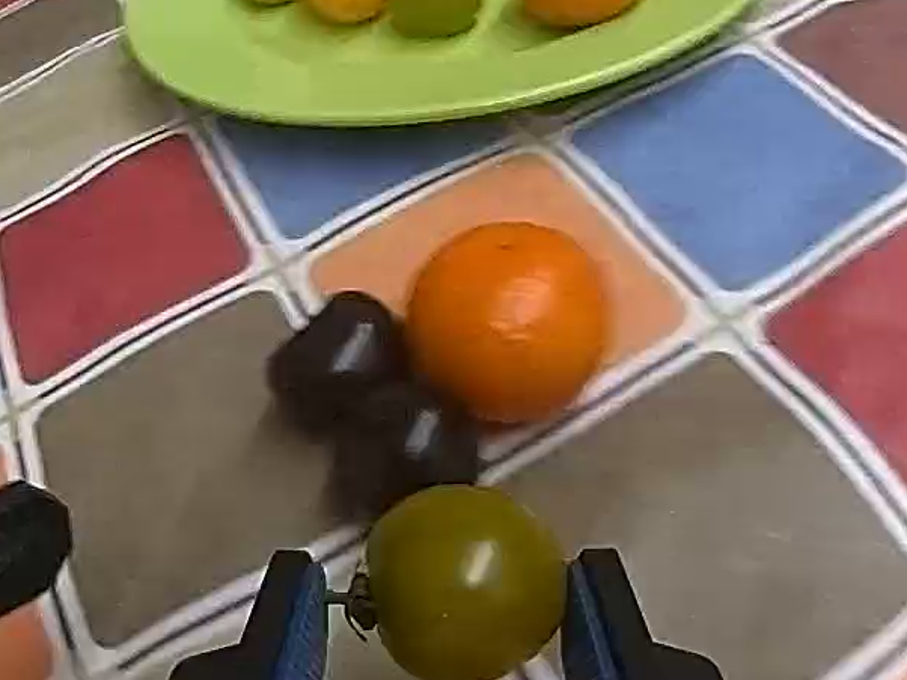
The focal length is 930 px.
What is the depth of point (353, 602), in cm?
11.8
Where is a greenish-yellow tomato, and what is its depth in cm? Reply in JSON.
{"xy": [464, 585], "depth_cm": 11.0}
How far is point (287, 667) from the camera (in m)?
0.095
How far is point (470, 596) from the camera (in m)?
0.110
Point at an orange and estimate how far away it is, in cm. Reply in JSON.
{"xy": [506, 321], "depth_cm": 16.4}
